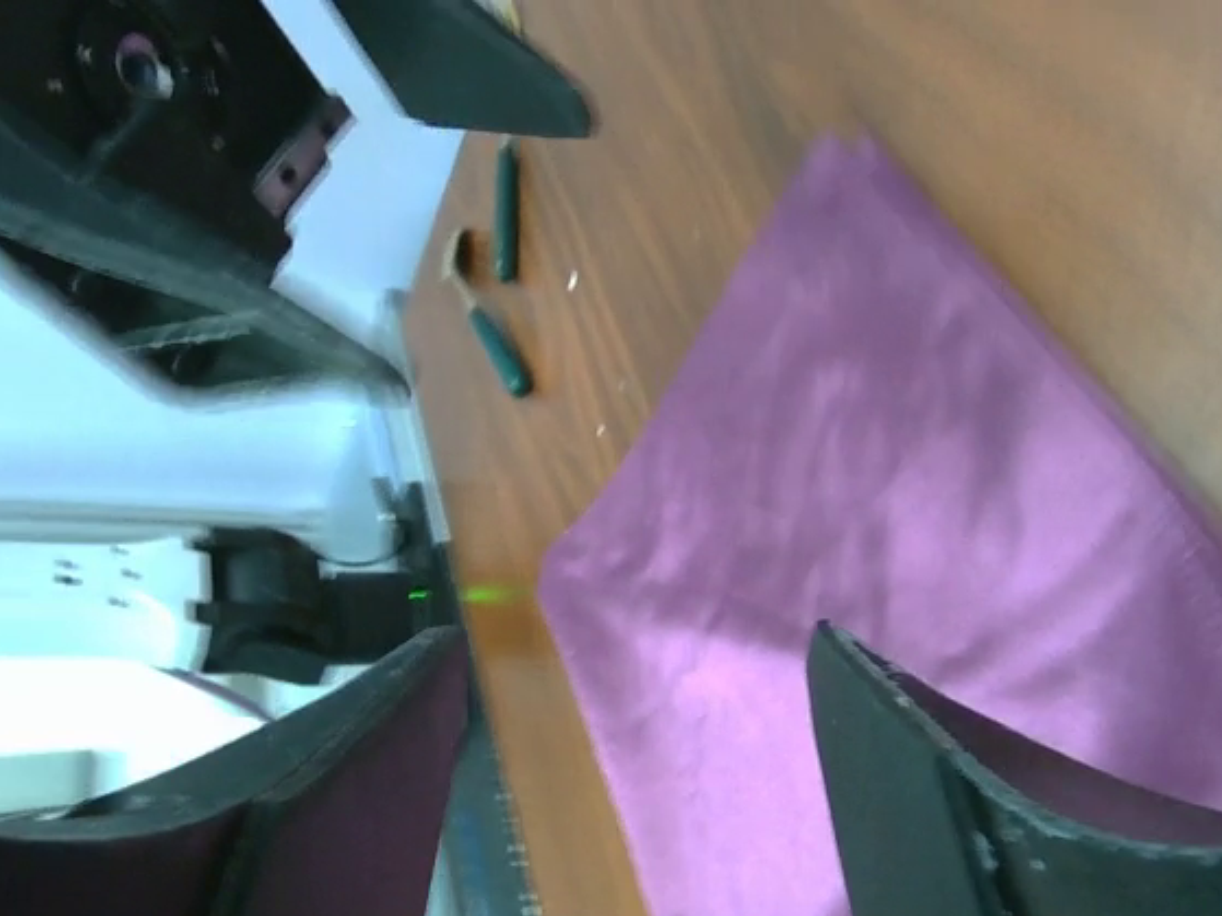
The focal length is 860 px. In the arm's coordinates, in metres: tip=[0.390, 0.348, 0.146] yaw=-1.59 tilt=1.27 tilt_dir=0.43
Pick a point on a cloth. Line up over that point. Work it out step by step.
Cloth: pixel (875, 453)
Where the gripper would land: (1029, 652)
Error right in the picture ≈ -0.046 m
Error up in the picture ≈ 0.062 m
Picture right, in the arm's axes = (cos(yaw), sin(yaw)) = (cos(-1.59), sin(-1.59)) = (-0.019, -1.000)
Picture up, in the arm's axes = (-sin(yaw), cos(yaw)) = (1.000, -0.019)
Move = error right · picture right + error up · picture up = -0.046 · (-0.019, -1.000) + 0.062 · (1.000, -0.019) = (0.063, 0.045) m
Goal = tip + move = (0.390, 0.348) + (0.063, 0.045) = (0.453, 0.393) m
Length of the move = √(0.063² + 0.045²) = 0.077 m
Already lined up (within 0.02 m)? 0.077 ≥ 0.02, so no
